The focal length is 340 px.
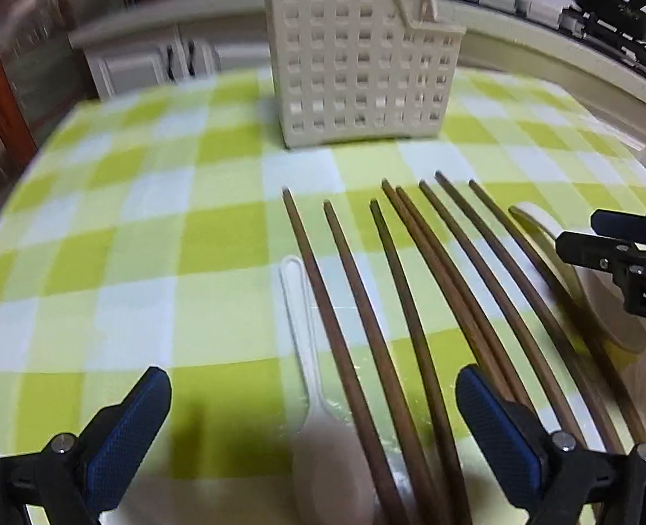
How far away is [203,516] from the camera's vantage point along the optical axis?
11.3 cm

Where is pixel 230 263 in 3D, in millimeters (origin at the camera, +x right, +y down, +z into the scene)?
(-55, 0, 200)

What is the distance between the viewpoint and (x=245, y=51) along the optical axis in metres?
0.619

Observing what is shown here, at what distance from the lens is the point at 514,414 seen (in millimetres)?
77

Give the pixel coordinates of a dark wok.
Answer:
[617, 12]

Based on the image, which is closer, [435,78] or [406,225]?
[406,225]

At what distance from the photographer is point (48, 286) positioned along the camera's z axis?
0.188 m

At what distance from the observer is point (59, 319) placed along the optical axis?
0.173 metres

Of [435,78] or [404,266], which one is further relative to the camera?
[435,78]

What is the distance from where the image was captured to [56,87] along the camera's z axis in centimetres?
76.7

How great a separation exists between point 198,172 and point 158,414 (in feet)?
0.687

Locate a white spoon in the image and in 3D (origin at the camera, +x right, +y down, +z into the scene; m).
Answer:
(328, 487), at (0.003, 0.086, 0.112)

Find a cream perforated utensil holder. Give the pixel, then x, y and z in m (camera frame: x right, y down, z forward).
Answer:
[360, 68], at (0.028, -0.143, 0.225)

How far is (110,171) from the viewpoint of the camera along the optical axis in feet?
0.892

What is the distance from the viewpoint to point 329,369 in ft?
0.525

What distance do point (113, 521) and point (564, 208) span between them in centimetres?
37.2

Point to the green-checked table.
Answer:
(120, 240)

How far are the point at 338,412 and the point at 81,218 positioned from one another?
0.808ft

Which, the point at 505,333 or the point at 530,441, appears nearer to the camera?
the point at 530,441

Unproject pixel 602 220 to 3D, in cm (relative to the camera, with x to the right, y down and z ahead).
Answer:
(19.3, -3.1, 17.9)

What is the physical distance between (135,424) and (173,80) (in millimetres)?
861
